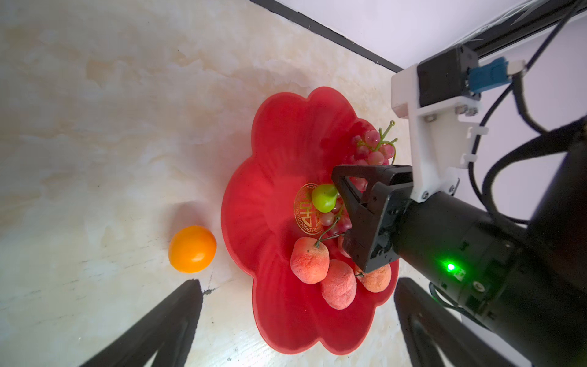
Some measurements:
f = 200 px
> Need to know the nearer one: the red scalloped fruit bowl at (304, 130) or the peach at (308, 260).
peach
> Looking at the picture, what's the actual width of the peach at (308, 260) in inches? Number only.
1.5
